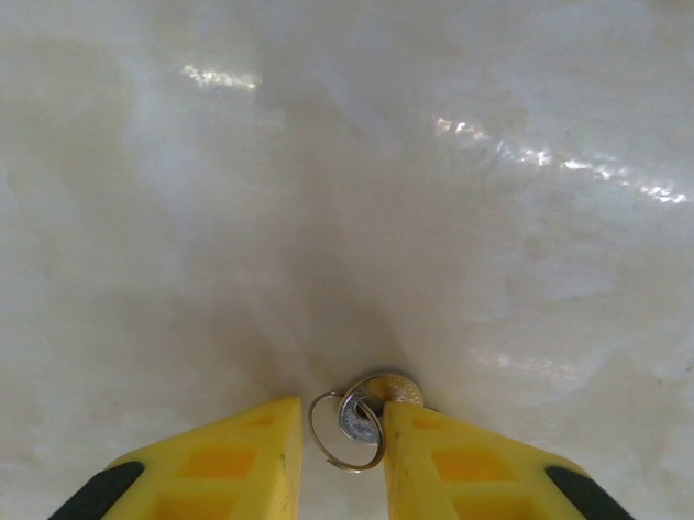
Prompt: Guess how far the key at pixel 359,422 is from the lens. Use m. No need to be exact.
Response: approximately 0.09 metres

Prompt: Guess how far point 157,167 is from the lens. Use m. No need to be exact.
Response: approximately 0.07 metres

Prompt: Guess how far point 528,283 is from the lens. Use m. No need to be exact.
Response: approximately 0.08 metres

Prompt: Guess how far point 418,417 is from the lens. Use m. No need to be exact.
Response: approximately 0.08 metres

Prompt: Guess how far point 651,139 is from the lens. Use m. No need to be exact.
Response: approximately 0.07 metres

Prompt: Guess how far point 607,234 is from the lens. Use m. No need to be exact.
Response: approximately 0.08 metres

